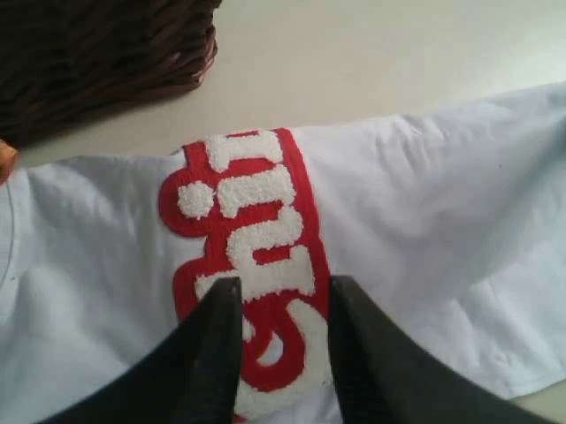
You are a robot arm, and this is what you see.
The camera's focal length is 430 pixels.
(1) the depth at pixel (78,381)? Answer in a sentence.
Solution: As far as I can tell, pixel (78,381) is 22.2 cm from the camera.
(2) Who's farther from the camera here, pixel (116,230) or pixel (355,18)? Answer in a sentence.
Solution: In this photo, of pixel (116,230) and pixel (355,18), the more distant one is pixel (355,18).
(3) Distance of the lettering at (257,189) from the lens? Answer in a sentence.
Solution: The camera is separated from the lettering at (257,189) by 26.0 cm.
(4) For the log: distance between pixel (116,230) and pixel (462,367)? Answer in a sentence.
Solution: The direct distance between pixel (116,230) and pixel (462,367) works out to 22.0 cm.
